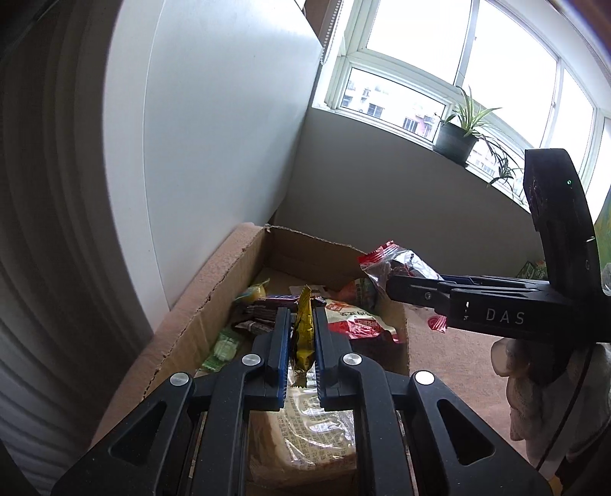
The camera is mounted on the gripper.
measured depth of the point at (444, 116):
109 cm
Euclidean the point at (147, 144)–the point at (278, 437):
20 cm
camera range to the point at (459, 386):
21 cm
the point at (248, 57) observed depth:
20 cm
camera depth of the point at (204, 90):
16 cm
further back: the point at (147, 144) or the point at (278, 437):
The point at (147, 144)
